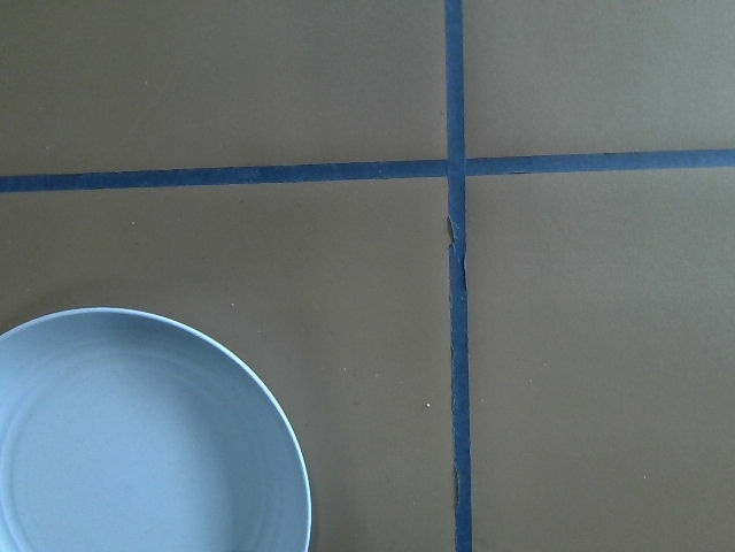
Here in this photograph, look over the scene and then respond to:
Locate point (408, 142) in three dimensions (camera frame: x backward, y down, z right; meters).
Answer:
(-0.311, -0.077, 0.023)

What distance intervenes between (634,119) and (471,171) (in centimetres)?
9.9

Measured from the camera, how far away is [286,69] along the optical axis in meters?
0.309

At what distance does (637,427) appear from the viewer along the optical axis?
31.9 centimetres

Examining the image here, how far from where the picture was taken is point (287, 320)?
0.320 metres

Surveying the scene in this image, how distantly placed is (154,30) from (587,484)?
373 mm

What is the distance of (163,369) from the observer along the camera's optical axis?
12.49 inches

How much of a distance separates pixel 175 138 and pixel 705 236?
31.7 centimetres

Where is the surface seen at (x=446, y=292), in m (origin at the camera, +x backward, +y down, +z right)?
(-0.316, 0.011, 0.046)

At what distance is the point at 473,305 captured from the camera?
0.316 meters

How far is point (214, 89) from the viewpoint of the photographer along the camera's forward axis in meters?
0.311

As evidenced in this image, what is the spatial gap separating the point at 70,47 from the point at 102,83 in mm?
28

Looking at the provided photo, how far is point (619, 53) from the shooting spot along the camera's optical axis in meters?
0.305

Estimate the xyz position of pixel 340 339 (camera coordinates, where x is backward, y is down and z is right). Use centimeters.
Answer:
(-32.0, 3.9, -1.7)

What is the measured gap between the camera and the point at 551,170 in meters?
0.310

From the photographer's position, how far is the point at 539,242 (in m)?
0.313

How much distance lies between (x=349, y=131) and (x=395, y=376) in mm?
148

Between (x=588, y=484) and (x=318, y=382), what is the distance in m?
0.175

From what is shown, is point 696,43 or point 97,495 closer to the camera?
point 696,43
